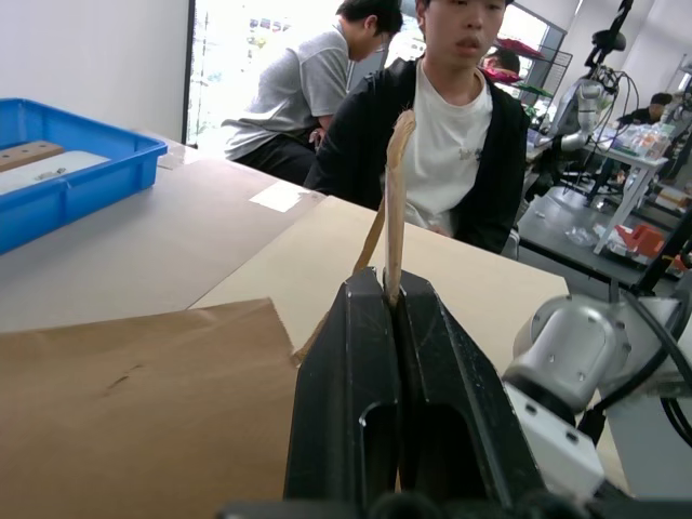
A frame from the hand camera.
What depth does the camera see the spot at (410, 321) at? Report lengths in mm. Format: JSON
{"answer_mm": 70}
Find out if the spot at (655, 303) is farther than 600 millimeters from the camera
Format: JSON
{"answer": false}
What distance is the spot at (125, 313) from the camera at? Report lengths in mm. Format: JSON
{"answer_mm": 379}
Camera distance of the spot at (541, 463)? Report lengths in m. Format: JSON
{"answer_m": 0.194}
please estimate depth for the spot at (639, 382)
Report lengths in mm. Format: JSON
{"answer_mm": 252}
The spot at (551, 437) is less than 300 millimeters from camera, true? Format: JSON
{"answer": true}
